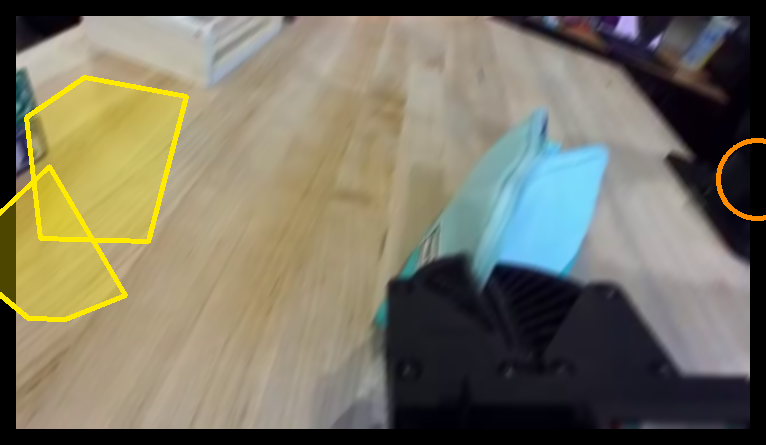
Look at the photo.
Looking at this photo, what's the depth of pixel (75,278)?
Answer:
221 millimeters.
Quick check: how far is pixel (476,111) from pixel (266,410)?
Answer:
414 millimeters.
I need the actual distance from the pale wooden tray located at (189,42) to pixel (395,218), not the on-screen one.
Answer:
231 millimeters.
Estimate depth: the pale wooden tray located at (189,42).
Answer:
354 millimeters.
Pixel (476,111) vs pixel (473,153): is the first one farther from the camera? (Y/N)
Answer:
Y.
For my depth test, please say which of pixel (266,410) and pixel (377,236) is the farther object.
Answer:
Pixel (377,236).
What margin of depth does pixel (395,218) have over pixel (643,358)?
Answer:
223 millimeters.
